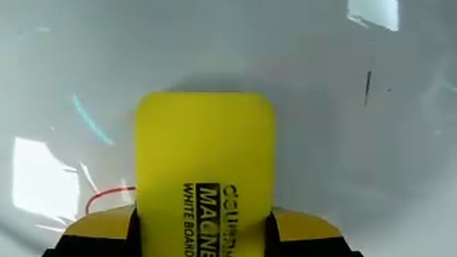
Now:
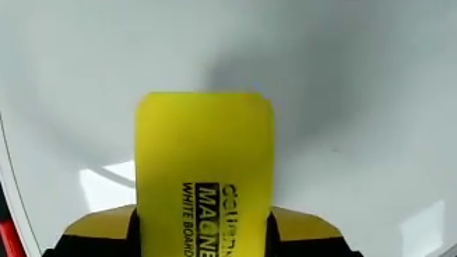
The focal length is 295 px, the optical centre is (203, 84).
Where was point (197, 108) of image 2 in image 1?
moved
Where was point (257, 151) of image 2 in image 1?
moved
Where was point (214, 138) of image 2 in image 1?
moved
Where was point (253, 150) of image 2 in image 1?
moved
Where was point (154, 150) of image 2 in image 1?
moved
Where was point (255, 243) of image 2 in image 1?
moved
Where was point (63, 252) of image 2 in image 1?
on the gripper
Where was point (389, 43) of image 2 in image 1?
out of view
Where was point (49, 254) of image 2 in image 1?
on the gripper
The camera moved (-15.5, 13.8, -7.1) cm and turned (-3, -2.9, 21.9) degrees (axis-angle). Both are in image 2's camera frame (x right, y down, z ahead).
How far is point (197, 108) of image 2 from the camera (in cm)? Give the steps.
Same point in image 1: it moved, so can't triangulate
Depth ≈ 9.8 cm
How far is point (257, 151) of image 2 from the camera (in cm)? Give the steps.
Same point in image 1: it moved, so can't triangulate
Depth ≈ 9.7 cm
